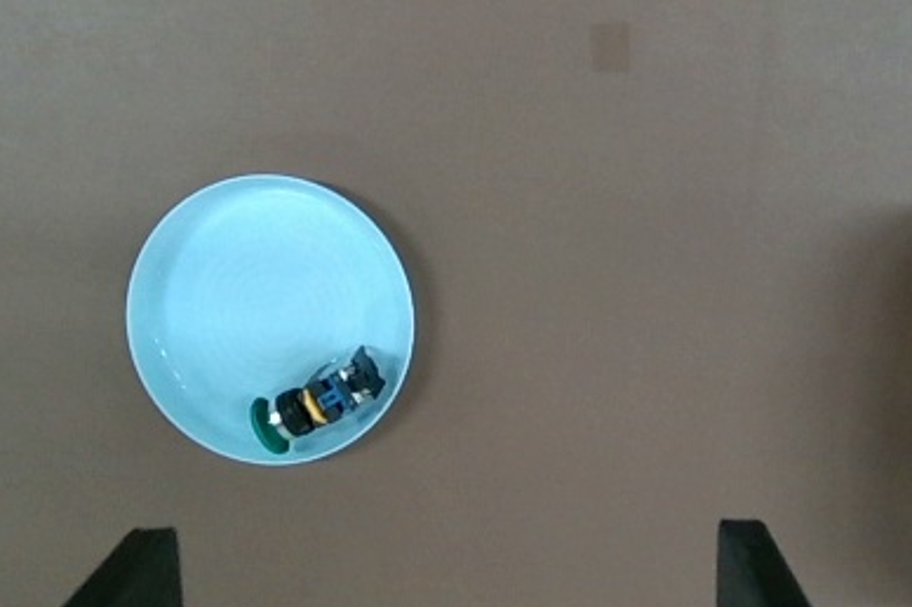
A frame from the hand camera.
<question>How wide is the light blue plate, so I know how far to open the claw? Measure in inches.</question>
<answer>7.2</answer>
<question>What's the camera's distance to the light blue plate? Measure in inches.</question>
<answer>23.1</answer>
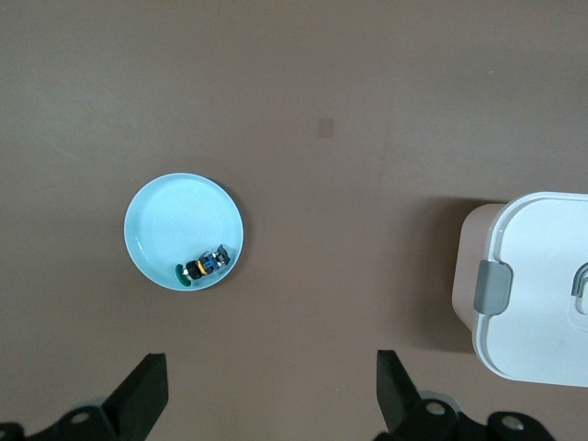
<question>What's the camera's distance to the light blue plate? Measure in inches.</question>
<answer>22.2</answer>
